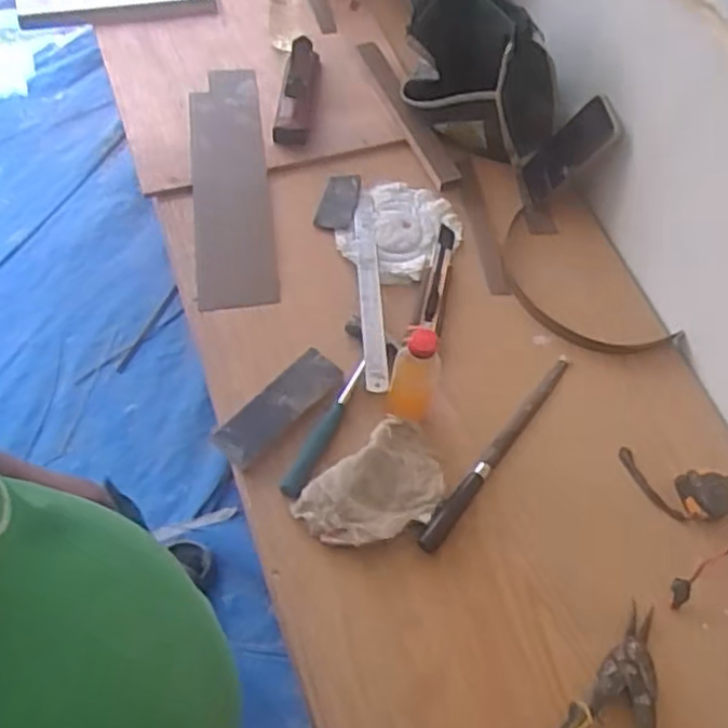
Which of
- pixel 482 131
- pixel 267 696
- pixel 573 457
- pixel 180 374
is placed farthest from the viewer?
pixel 180 374

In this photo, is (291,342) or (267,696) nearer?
(291,342)

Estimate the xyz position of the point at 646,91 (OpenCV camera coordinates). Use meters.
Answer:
(0.362, -0.350, 0.984)

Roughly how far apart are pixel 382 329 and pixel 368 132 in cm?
37.8

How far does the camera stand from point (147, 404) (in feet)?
5.386

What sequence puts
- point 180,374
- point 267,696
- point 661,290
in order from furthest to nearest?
1. point 180,374
2. point 267,696
3. point 661,290

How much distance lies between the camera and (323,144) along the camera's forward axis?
1.196 metres

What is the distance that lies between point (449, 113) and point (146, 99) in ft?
1.549

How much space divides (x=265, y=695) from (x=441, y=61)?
108.1 cm

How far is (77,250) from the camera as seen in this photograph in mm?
1846

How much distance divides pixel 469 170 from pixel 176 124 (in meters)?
0.453

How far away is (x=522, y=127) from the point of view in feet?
3.814

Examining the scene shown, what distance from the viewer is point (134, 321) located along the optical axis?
1.756 meters

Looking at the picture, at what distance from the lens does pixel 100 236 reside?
6.076 feet

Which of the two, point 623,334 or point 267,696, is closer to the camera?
point 623,334

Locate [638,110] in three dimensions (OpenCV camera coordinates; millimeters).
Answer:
(361, -333, 1010)

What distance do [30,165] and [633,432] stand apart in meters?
1.684

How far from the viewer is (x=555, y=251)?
1.134 metres

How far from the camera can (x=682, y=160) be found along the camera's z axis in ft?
3.169

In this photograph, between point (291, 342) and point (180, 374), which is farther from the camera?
point (180, 374)

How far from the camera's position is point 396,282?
3.505ft

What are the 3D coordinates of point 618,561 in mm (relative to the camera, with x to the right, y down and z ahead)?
(288, 223, 868)

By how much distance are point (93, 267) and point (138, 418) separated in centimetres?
43.5
